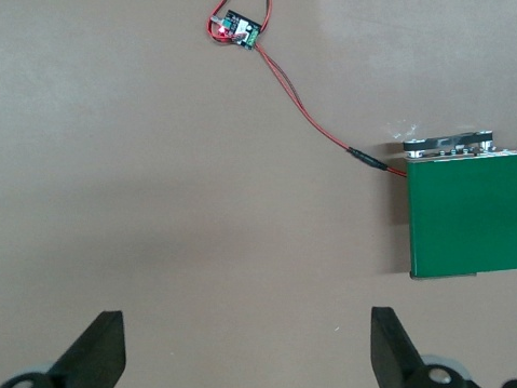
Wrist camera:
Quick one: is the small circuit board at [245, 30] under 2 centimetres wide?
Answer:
no
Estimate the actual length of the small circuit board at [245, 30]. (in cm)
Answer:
4.9 centimetres
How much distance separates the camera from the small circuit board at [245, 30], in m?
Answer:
0.547 metres
